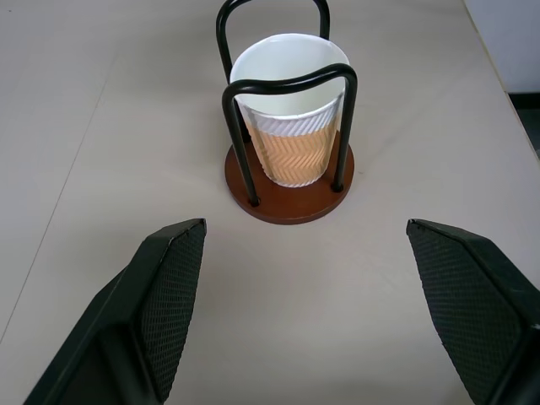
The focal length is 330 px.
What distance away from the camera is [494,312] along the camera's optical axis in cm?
6.5

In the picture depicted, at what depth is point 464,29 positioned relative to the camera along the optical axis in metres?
0.339

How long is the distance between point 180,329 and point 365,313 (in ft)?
0.569

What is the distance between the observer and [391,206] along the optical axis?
25.7 cm

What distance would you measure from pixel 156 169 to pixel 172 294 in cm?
23.8

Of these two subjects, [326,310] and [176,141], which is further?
[176,141]

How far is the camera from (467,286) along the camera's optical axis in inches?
2.90

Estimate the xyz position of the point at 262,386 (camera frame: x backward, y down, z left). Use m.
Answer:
(-0.207, 0.114, 0.004)

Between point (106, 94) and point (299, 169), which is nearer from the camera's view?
point (299, 169)

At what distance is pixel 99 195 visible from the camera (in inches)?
11.35

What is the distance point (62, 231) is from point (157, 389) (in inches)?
10.07

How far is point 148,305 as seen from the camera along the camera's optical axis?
63mm

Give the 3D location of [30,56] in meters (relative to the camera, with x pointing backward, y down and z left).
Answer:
(-0.396, -0.179, 0.289)

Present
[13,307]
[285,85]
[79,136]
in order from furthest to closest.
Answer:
1. [79,136]
2. [13,307]
3. [285,85]

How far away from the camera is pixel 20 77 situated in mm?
379

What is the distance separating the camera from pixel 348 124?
0.204 meters

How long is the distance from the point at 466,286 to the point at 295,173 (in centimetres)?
16.6

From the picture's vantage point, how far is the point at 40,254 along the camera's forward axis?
268 mm

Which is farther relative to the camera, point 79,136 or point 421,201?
point 79,136

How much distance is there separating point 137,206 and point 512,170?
0.306 m

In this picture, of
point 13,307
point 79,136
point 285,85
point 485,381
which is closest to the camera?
point 485,381

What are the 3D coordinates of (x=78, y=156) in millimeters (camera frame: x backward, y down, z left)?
(-311, -45, 180)

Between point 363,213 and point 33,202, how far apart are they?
285 mm
